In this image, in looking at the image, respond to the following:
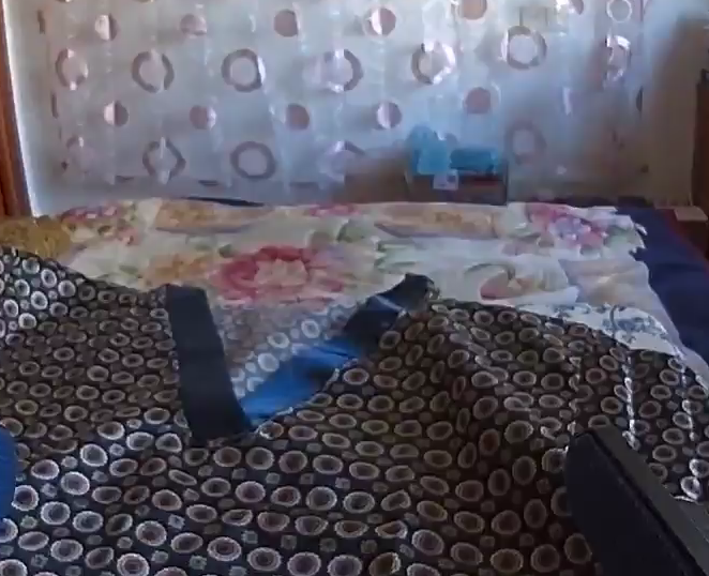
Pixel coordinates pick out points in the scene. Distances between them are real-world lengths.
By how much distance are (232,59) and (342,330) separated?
69.77 inches

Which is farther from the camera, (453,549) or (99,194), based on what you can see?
(99,194)

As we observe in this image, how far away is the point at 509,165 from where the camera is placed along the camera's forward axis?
83.04 inches

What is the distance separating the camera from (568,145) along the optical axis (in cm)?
206.4

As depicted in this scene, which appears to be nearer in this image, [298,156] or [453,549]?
[453,549]

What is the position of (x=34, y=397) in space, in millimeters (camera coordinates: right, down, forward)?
(-215, 78, 403)

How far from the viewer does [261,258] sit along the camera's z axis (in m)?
1.29

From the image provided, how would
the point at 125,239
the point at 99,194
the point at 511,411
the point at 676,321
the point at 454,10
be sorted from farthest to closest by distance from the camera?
the point at 99,194
the point at 454,10
the point at 125,239
the point at 676,321
the point at 511,411

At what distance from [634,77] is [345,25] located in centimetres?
97.4

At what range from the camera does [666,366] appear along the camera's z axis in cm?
40.8

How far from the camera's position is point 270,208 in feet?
4.99

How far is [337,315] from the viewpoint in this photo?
1.645 ft

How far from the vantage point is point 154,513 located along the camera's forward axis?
31.5 centimetres

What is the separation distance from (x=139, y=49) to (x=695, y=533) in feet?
7.37

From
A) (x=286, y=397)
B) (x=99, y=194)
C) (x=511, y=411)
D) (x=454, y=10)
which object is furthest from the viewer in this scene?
(x=99, y=194)

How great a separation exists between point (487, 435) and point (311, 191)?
1.92 m

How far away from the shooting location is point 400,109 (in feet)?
6.81

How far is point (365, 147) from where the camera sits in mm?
2131

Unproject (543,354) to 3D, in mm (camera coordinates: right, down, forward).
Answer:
(125, 45, 419)

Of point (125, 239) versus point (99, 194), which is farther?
point (99, 194)

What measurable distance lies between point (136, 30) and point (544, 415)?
2.07 meters

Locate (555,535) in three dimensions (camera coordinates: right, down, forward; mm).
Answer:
(96, 117, 284)

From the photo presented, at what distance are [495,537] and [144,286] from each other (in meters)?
1.01
